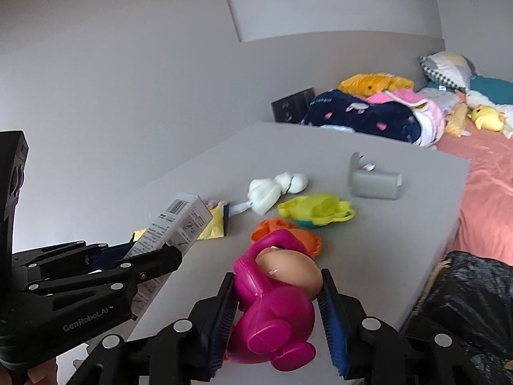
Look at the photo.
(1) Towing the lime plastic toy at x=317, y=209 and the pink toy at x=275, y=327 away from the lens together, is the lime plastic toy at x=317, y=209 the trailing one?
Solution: no
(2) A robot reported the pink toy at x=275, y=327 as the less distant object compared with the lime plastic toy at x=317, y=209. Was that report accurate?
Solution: yes
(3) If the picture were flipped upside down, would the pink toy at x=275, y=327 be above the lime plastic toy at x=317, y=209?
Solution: yes
